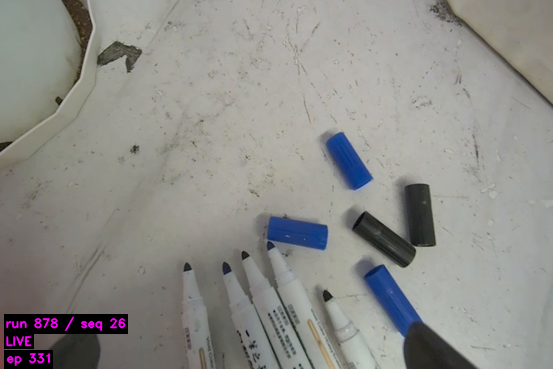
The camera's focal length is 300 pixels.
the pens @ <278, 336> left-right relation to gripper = right
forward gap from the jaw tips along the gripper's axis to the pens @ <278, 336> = 4.2cm
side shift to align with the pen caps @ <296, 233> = right 2.7cm
